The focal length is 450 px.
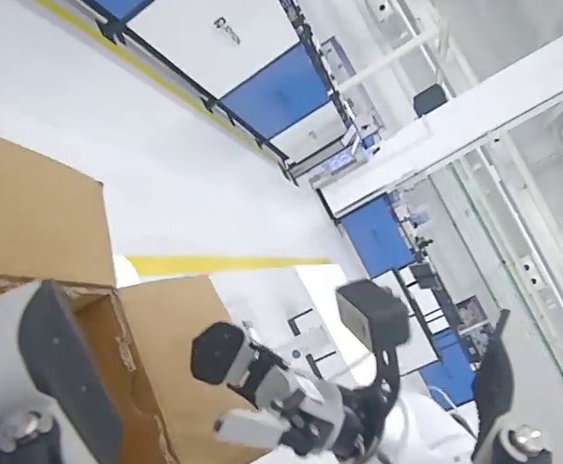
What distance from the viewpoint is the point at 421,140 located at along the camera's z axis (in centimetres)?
574.9

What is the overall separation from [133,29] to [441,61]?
180.57 inches

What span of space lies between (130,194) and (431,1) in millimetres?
5502

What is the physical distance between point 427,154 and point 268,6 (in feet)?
10.202

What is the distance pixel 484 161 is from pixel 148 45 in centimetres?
528.8

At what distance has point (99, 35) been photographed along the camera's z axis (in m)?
2.825

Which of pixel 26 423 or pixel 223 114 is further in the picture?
pixel 223 114

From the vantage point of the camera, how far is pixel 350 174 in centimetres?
631.4

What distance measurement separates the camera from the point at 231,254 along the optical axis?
2.978 m

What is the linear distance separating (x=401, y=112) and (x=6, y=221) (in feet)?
21.250

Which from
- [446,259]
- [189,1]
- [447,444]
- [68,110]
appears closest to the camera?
[447,444]

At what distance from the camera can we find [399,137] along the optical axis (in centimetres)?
588.8

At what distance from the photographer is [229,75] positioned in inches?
153.10

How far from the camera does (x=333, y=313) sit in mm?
1797

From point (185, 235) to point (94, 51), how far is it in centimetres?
117.8

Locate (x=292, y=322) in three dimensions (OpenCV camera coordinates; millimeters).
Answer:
(90, 702, 3388)

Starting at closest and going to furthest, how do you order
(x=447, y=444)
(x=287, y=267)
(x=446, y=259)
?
(x=447, y=444), (x=287, y=267), (x=446, y=259)

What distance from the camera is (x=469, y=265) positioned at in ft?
23.053

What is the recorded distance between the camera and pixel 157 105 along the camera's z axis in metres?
3.113

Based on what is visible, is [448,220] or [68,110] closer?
[68,110]

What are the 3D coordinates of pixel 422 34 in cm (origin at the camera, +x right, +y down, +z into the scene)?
(182.3, -254.6, 606.4)

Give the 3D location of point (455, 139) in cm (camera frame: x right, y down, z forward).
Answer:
(211.5, -111.0, 554.3)

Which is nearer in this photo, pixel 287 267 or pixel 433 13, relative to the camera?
pixel 287 267
